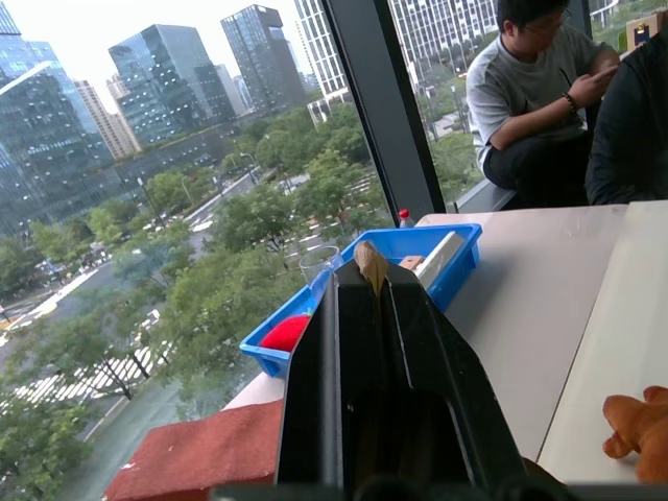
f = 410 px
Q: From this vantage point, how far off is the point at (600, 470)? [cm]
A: The camera is 30.1 cm from the point at (600, 470).
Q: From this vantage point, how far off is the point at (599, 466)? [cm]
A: The camera is 30.5 cm from the point at (599, 466).
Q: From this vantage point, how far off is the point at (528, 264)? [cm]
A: The camera is 56.4 cm from the point at (528, 264).
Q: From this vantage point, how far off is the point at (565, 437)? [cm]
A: The camera is 33.2 cm from the point at (565, 437).
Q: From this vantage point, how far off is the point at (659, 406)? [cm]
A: The camera is 28.8 cm from the point at (659, 406).
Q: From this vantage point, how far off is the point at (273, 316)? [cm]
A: The camera is 63.4 cm from the point at (273, 316).
